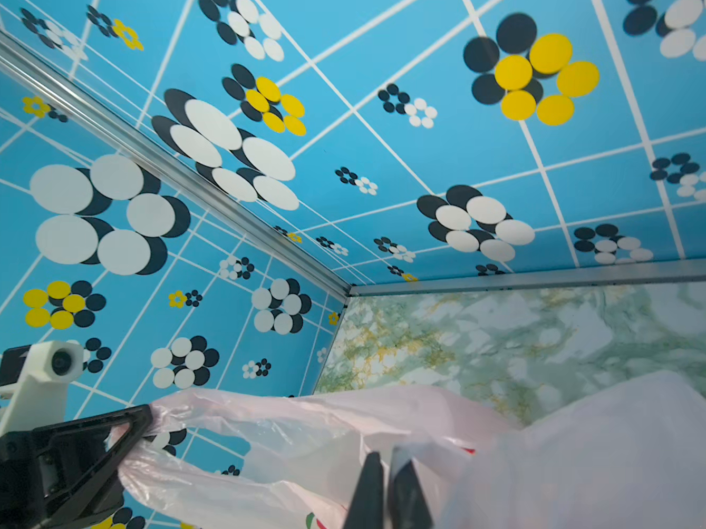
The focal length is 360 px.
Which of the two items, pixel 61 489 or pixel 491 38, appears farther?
pixel 491 38

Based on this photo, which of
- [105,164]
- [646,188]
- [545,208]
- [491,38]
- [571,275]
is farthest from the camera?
[105,164]

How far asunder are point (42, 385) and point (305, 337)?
23.39 inches

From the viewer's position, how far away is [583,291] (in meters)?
0.448

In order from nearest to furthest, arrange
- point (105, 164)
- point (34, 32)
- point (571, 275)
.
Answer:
1. point (571, 275)
2. point (34, 32)
3. point (105, 164)

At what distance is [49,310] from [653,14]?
33.13 inches

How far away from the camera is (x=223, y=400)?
28.3 cm

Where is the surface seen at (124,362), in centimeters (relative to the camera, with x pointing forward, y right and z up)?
(67.3, -40.7, -16.7)

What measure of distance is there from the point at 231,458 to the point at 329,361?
10.73 inches

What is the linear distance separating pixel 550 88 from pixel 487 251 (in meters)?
0.284

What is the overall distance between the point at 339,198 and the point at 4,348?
21.94 inches

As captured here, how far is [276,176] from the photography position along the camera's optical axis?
2.094 feet

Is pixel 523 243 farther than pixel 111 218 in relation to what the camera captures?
No

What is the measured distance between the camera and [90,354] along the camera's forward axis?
648mm

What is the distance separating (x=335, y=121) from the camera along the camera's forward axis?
1.531ft

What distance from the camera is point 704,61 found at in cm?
24.6

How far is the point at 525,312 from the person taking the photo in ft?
1.622

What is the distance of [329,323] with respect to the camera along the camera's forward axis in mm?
935

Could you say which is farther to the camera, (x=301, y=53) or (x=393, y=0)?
(x=301, y=53)

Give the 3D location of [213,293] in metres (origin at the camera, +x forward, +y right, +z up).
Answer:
(0.773, -0.288, -0.059)

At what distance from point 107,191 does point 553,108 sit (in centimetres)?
72.7

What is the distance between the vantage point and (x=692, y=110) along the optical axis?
0.276m

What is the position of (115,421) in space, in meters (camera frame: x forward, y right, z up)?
(0.290, -0.182, -0.115)
